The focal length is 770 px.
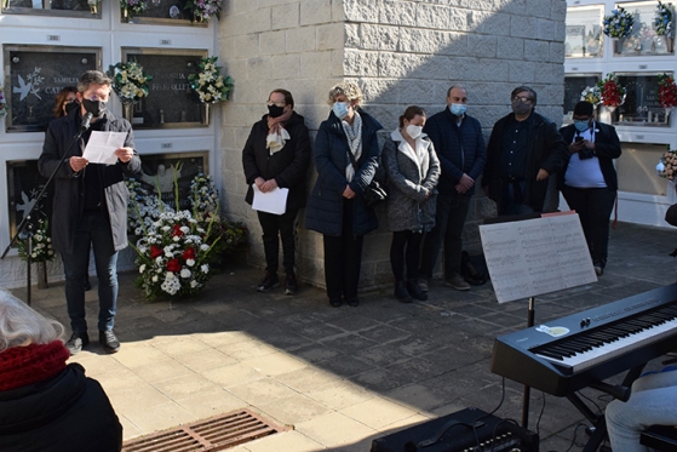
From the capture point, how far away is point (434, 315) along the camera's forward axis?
20.5 feet

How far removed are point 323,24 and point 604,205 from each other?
3.40m

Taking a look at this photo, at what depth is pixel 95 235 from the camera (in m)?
5.12

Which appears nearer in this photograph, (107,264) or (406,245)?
(107,264)

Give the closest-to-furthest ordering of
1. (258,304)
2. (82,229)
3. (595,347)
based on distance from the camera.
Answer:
(595,347) < (82,229) < (258,304)

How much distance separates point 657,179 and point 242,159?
6287 mm

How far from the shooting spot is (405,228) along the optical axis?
255 inches

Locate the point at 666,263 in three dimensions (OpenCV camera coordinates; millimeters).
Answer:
(3508, 397, 8435)

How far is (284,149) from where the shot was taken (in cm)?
659

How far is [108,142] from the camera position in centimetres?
495

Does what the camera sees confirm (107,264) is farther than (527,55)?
No

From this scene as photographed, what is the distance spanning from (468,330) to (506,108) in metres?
2.98

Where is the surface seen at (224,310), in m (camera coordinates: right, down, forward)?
(-0.93, 0.69, 6.23)

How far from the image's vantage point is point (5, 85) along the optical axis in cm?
638

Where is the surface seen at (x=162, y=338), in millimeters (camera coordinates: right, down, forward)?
(-1273, 815, 5535)

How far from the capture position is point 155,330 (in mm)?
5725

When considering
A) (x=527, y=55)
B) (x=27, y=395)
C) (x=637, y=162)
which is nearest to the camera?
(x=27, y=395)

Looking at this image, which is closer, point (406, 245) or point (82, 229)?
point (82, 229)

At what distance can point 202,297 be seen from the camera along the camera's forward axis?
661 centimetres

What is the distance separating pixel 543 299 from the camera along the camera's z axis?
683 centimetres

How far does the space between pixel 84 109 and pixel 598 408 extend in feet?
12.2

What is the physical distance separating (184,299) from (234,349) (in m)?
1.31

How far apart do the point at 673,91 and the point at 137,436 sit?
8.65 m
